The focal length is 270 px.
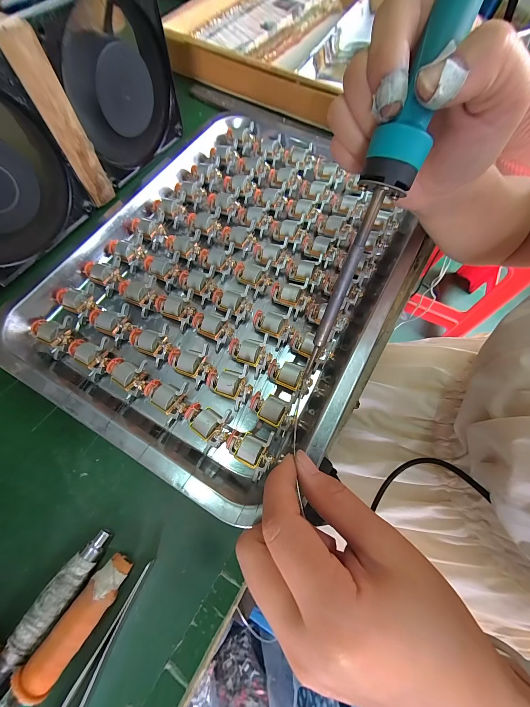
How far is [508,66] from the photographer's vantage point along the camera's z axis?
10.7 centimetres

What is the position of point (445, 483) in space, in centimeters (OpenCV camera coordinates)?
(18.5, 13.3, 28.5)

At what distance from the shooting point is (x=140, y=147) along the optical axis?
28.2 cm

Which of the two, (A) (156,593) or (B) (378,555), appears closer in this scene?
(B) (378,555)

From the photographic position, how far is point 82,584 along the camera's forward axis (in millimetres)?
153

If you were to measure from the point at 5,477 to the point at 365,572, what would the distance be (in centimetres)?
22.7

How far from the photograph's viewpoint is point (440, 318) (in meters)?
0.977

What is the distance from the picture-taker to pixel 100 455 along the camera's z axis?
0.616 feet

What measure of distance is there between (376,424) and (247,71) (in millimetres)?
465

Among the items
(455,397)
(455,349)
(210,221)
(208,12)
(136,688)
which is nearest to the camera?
(136,688)

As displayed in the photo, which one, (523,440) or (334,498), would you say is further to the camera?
(523,440)

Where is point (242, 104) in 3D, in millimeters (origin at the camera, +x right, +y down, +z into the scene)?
(-28, -310, 333)

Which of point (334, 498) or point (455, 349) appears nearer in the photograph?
point (334, 498)

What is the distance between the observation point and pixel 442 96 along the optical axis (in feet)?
0.356

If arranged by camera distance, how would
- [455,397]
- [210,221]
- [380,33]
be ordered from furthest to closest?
1. [455,397]
2. [210,221]
3. [380,33]

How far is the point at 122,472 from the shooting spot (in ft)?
0.606

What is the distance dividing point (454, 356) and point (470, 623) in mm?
295

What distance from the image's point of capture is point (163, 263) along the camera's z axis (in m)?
0.227

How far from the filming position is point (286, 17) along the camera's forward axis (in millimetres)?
384

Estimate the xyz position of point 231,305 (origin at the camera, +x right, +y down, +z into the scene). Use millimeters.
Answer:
(-27, -39, 216)

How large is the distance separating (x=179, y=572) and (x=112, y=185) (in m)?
0.327

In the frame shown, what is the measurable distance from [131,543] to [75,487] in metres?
0.053

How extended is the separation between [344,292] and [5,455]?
0.252 m
